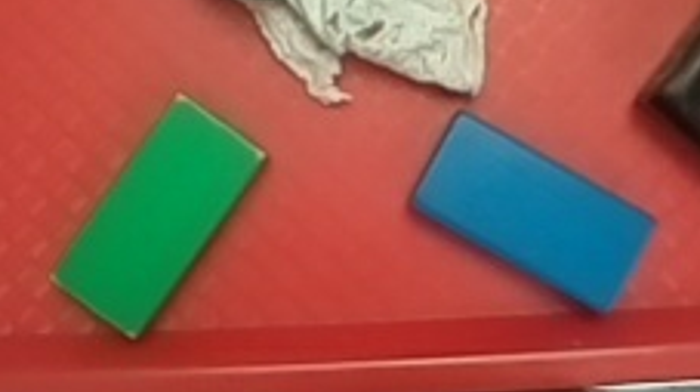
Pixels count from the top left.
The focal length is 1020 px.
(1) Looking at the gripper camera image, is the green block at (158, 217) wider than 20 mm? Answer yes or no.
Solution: Yes.
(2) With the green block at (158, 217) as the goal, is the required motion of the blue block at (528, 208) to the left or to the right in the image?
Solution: left
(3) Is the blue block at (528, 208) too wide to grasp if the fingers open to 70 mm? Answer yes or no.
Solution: No.
